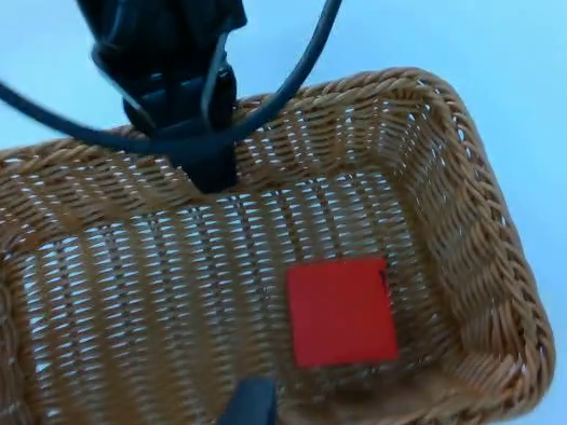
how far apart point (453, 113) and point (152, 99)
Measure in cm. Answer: 20 cm.
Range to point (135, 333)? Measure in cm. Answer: 46 cm.
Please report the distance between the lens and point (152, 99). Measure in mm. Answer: 303 mm.
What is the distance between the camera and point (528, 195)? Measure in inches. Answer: 21 in.
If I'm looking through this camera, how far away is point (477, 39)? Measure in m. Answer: 0.58 m.
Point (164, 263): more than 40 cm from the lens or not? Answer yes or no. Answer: Yes.
